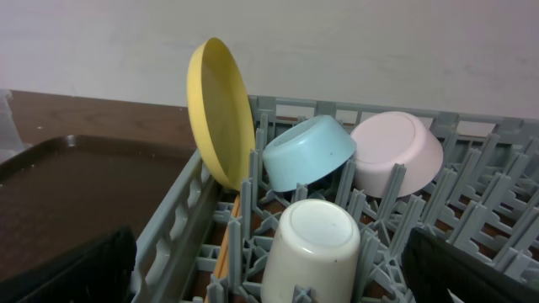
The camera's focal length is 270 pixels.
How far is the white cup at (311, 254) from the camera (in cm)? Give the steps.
Actual span: about 5.9 cm
Opposite edges: (271, 248), (356, 261)
Span in pixels = sqrt((356 - 271)^2 + (261 - 248)^2) = 86 px
Depth = focal length * actual span / span in pixels = 270 * 5.9 / 86 = 18.5 cm
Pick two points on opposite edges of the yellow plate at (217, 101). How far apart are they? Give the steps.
Actual span: about 16.0 cm
Opposite edges: (204, 44), (236, 188)
Span in pixels = sqrt((236 - 204)^2 + (188 - 44)^2) = 148 px
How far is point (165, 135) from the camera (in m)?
0.517
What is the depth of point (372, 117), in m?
0.369
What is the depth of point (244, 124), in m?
0.394
